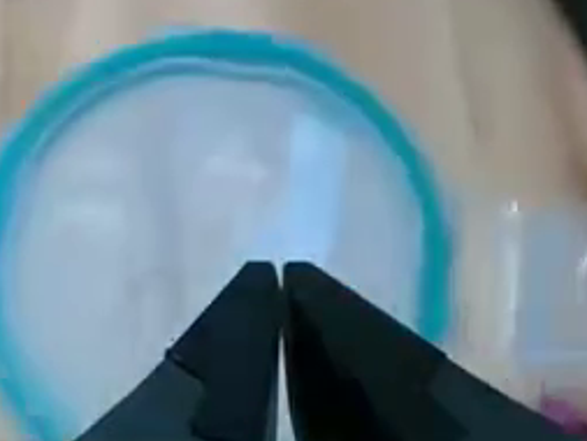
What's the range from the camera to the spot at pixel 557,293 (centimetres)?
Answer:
26 cm.
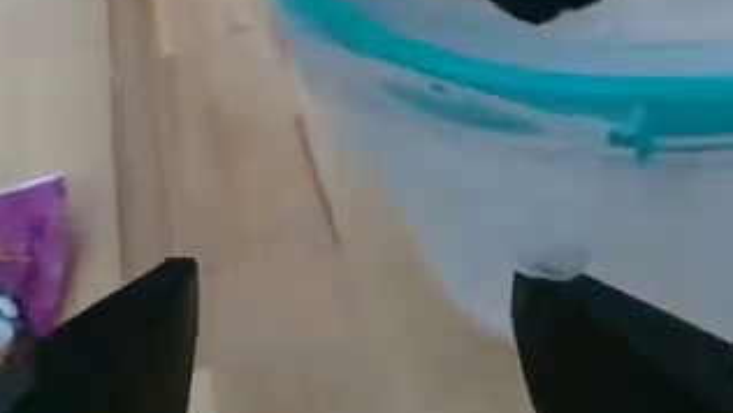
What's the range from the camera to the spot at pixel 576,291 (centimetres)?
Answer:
10 cm.
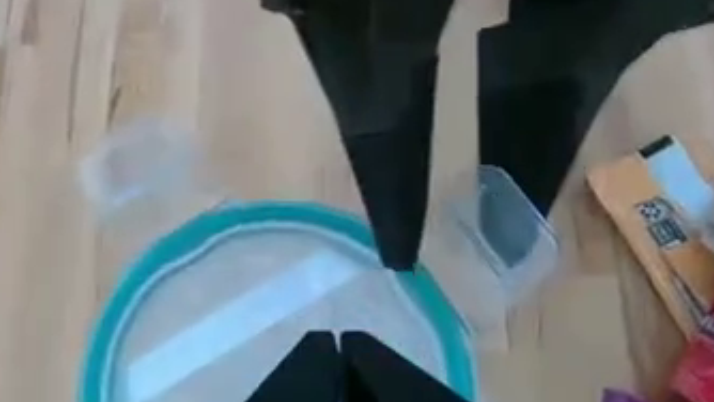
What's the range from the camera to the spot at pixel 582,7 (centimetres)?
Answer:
18 cm.
